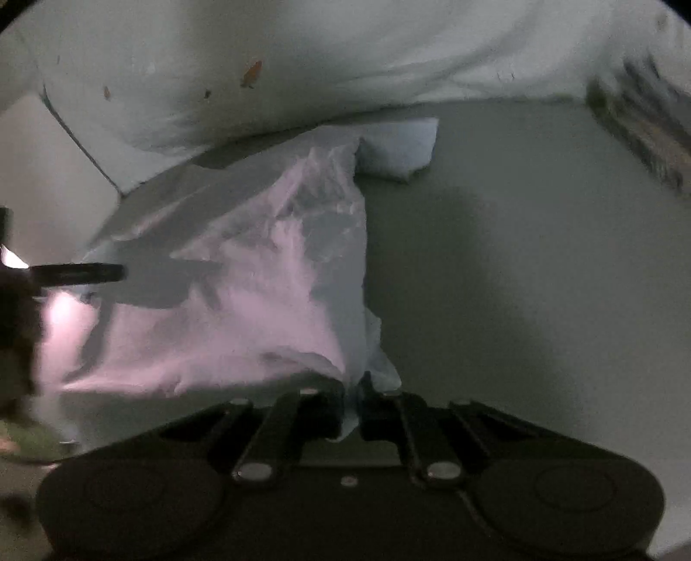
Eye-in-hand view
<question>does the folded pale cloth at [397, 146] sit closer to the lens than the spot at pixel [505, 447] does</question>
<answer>No</answer>
